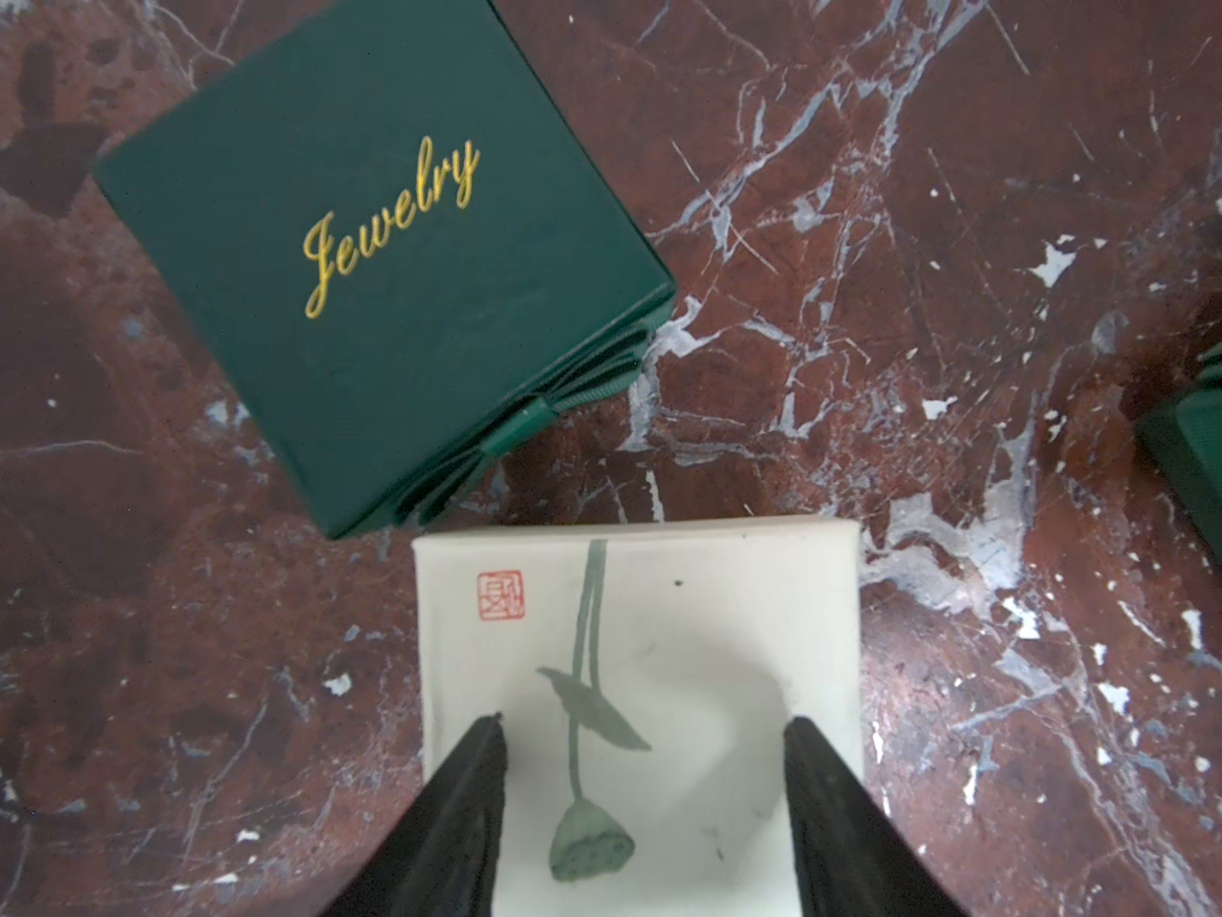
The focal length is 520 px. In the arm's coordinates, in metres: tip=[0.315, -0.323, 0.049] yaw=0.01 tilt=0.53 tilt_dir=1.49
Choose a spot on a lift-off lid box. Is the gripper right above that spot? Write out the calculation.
Lift-off lid box: pixel (675, 620)
Where the gripper would land: (649, 740)
Gap right in the picture ≈ 0.004 m
Gap up in the picture ≈ 0.021 m
Picture right, in the arm's axes = (cos(yaw), sin(yaw)) = (cos(0.01), sin(0.01)) = (1.000, 0.010)
Picture up, in the arm's axes = (-sin(yaw), cos(yaw)) = (-0.010, 1.000)
Move = gap right * picture right + gap up * picture up = 0.004 * (1.000, 0.010) + 0.021 * (-0.010, 1.000) = (0.004, 0.021) m
Target = tip + move = (0.315, -0.323) + (0.004, 0.021) = (0.319, -0.302) m
Distance to move = sqrt(0.004^2 + 0.021^2) = 0.021 m
Lined up (within 0.02 m)? 0.021 >= 0.02, so no
